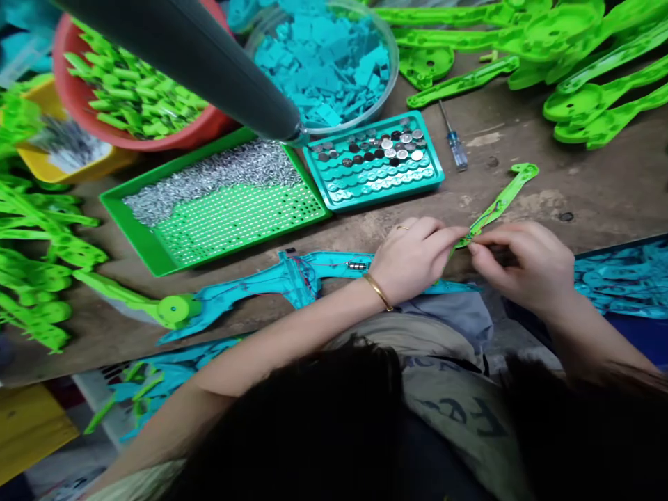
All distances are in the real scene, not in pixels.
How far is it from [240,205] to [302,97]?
171 mm

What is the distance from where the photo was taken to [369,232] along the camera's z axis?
272 mm

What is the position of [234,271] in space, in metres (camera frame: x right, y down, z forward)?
(-0.132, 0.039, 0.349)

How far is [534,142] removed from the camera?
0.196 meters

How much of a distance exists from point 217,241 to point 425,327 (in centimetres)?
33.6

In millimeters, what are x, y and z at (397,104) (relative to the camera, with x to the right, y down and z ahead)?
(72, -218, 241)

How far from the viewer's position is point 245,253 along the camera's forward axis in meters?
0.336

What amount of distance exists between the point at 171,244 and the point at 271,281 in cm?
15.6

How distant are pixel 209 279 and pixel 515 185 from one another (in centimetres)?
42.6

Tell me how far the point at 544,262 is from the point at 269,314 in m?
0.341

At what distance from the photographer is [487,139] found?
0.698 feet

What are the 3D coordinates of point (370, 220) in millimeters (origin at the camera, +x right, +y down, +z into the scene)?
(46, -49, 270)

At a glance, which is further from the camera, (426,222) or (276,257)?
(276,257)

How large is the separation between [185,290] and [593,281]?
89.1 cm

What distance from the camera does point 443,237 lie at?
18.3 centimetres

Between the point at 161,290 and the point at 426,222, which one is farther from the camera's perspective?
the point at 161,290

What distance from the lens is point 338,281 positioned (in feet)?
0.995

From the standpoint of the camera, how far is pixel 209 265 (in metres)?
0.361

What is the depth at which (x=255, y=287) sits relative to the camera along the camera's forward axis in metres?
0.326

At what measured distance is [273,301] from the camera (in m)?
0.335

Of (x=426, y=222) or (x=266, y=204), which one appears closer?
(x=426, y=222)
